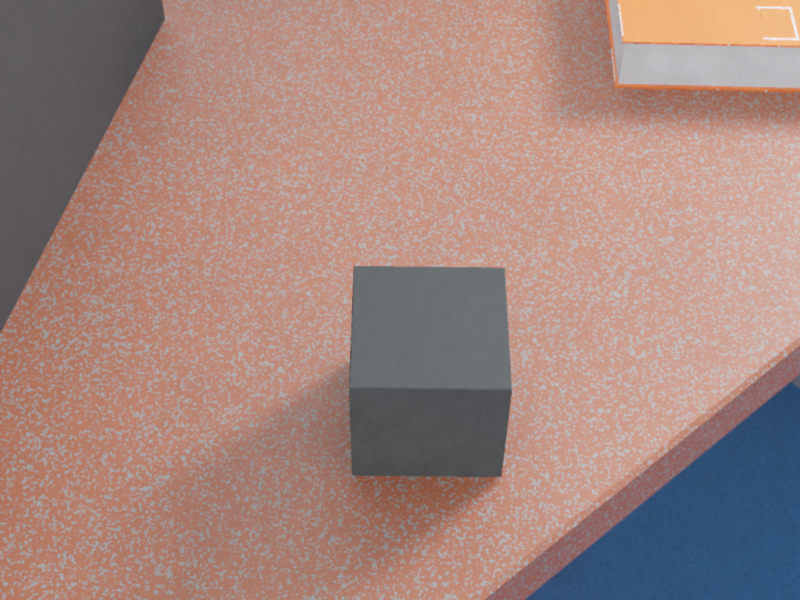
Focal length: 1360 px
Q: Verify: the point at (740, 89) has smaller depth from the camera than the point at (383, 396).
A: No.
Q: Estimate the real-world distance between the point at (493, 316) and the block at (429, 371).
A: Roughly 3.1 centimeters.
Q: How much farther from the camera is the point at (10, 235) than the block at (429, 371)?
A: Roughly 6.7 centimeters.
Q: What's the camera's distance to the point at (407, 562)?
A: Roughly 44.1 centimeters.
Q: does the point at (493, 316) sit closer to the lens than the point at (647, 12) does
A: Yes.
